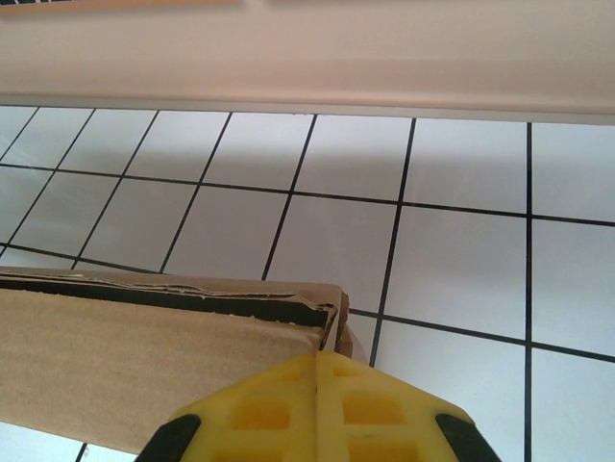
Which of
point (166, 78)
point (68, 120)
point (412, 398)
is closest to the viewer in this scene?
point (412, 398)

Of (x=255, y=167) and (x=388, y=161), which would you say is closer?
(x=388, y=161)

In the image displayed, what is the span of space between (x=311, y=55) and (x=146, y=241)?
243 mm

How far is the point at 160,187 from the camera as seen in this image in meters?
0.40

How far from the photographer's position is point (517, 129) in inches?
13.15

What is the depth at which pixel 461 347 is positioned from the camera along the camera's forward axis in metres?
0.26

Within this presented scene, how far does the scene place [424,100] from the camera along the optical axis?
0.38m

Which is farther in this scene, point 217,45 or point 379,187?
point 217,45

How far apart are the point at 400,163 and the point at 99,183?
0.32m

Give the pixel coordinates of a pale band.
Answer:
(307, 58)

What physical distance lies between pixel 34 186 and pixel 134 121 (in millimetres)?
137

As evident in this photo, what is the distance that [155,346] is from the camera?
137mm

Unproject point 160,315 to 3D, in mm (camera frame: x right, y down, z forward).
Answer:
(-54, 30, 140)

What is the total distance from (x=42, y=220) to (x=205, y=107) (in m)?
0.22

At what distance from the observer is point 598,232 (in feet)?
0.91

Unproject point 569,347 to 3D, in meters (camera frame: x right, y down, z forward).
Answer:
(0.173, 0.074, 0.247)

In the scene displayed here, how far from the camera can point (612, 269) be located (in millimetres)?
264

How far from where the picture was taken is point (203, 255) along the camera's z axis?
0.34 metres
